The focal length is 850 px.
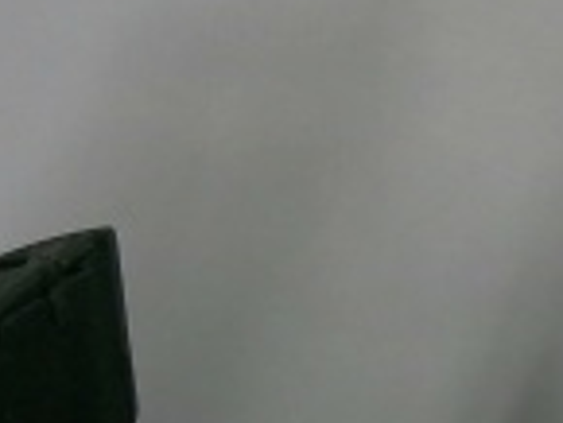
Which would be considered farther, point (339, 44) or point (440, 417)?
point (339, 44)

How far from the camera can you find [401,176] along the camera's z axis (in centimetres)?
19.0

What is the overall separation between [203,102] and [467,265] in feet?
0.233

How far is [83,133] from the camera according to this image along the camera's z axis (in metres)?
0.205

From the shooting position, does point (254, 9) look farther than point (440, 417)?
Yes

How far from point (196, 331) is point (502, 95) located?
87 millimetres

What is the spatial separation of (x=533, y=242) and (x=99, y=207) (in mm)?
97

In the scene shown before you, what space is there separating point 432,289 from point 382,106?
44mm

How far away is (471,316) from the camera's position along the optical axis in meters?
0.179

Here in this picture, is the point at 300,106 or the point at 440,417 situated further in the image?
the point at 300,106

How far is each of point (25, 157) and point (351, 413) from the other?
0.306 feet

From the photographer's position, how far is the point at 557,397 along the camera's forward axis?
171mm

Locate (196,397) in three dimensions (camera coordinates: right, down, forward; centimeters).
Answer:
(-1.7, 3.9, 18.5)

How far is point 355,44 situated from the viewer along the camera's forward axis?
0.655 feet

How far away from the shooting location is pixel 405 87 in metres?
0.195

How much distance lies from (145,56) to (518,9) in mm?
88

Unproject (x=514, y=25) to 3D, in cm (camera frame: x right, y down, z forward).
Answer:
(5.5, -4.4, 19.4)

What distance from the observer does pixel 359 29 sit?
20.0cm

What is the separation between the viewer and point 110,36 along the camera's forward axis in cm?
21.0

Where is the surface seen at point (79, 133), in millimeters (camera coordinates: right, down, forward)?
(-44, -17, 205)

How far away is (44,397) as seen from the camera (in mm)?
80
